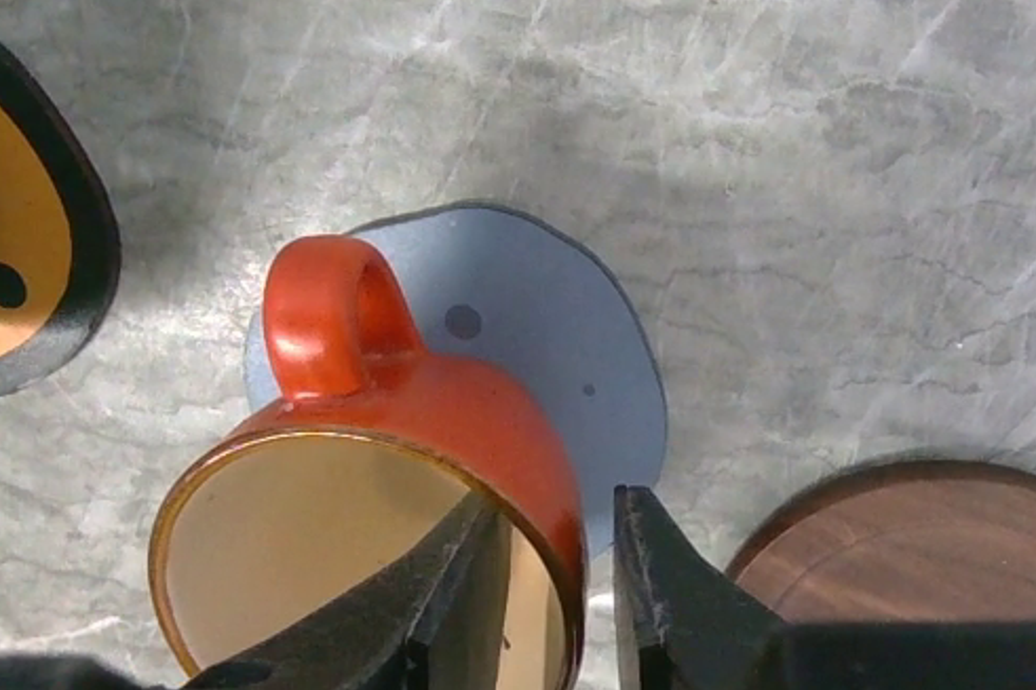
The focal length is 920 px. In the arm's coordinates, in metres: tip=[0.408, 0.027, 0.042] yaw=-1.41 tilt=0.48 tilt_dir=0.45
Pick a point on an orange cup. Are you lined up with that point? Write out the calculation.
Orange cup: at (385, 461)
Where the gripper would land: (561, 505)
Offset right in the picture ≈ -0.022 m
Offset up in the picture ≈ 0.017 m
Picture right, in the arm's axes = (cos(yaw), sin(yaw)) = (cos(-1.41), sin(-1.41)) = (0.160, -0.987)
Picture up, in the arm's axes = (-sin(yaw), cos(yaw)) = (0.987, 0.160)
Move = offset right * picture right + offset up * picture up = -0.022 * (0.160, -0.987) + 0.017 * (0.987, 0.160) = (0.013, 0.024) m
Target = tip + move = (0.408, 0.027) + (0.013, 0.024) = (0.421, 0.051) m
Distance to move = sqrt(0.013^2 + 0.024^2) = 0.027 m
Lined up (within 0.02 m)? 0.027 >= 0.02, so no
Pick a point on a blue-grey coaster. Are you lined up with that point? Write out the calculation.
Blue-grey coaster: at (572, 340)
Where the gripper would land: (561, 505)
Offset right in the picture ≈ -0.003 m
Offset up in the picture ≈ 0.018 m
Picture right, in the arm's axes = (cos(yaw), sin(yaw)) = (cos(-1.41), sin(-1.41)) = (0.160, -0.987)
Picture up, in the arm's axes = (-sin(yaw), cos(yaw)) = (0.987, 0.160)
Move = offset right * picture right + offset up * picture up = -0.003 * (0.160, -0.987) + 0.018 * (0.987, 0.160) = (0.017, 0.006) m
Target = tip + move = (0.408, 0.027) + (0.017, 0.006) = (0.425, 0.033) m
Distance to move = sqrt(0.017^2 + 0.006^2) = 0.018 m
Lined up (within 0.02 m)? 0.018 < 0.02, so yes
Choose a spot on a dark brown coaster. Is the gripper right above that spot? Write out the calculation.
Dark brown coaster: at (952, 545)
Where the gripper would land: (561, 505)
Offset right in the picture ≈ 0.070 m
Offset up in the picture ≈ -0.019 m
Picture right, in the arm's axes = (cos(yaw), sin(yaw)) = (cos(-1.41), sin(-1.41)) = (0.160, -0.987)
Picture up, in the arm's axes = (-sin(yaw), cos(yaw)) = (0.987, 0.160)
Move = offset right * picture right + offset up * picture up = 0.070 * (0.160, -0.987) + (-0.019) * (0.987, 0.160) = (-0.008, -0.072) m
Target = tip + move = (0.408, 0.027) + (-0.008, -0.072) = (0.400, -0.045) m
Distance to move = sqrt((-0.008)^2 + (-0.072)^2) = 0.072 m
Lined up (within 0.02 m)? 0.072 >= 0.02, so no
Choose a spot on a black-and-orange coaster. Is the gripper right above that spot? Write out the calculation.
Black-and-orange coaster: at (26, 228)
Where the gripper would land: (561, 505)
Offset right in the picture ≈ -0.109 m
Offset up in the picture ≈ 0.036 m
Picture right, in the arm's axes = (cos(yaw), sin(yaw)) = (cos(-1.41), sin(-1.41)) = (0.160, -0.987)
Picture up, in the arm's axes = (-sin(yaw), cos(yaw)) = (0.987, 0.160)
Move = offset right * picture right + offset up * picture up = -0.109 * (0.160, -0.987) + 0.036 * (0.987, 0.160) = (0.018, 0.113) m
Target = tip + move = (0.408, 0.027) + (0.018, 0.113) = (0.426, 0.140) m
Distance to move = sqrt(0.018^2 + 0.113^2) = 0.114 m
Lined up (within 0.02 m)? 0.114 >= 0.02, so no
